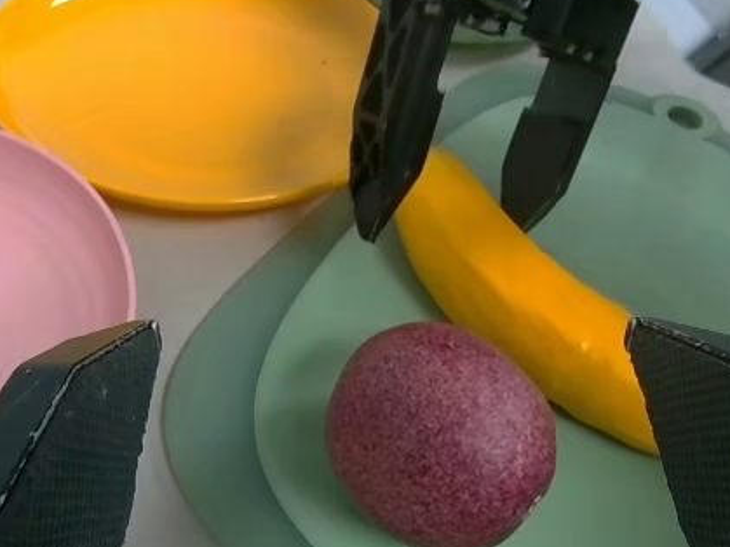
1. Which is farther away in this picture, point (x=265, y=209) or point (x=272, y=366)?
point (x=265, y=209)
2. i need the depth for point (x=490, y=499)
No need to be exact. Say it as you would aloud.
six inches
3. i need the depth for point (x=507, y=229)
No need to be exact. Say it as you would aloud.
nine inches
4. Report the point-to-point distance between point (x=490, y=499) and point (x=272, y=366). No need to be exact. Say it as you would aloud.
three inches
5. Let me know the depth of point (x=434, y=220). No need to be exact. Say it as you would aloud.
nine inches
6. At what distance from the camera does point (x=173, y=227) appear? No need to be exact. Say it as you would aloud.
ten inches
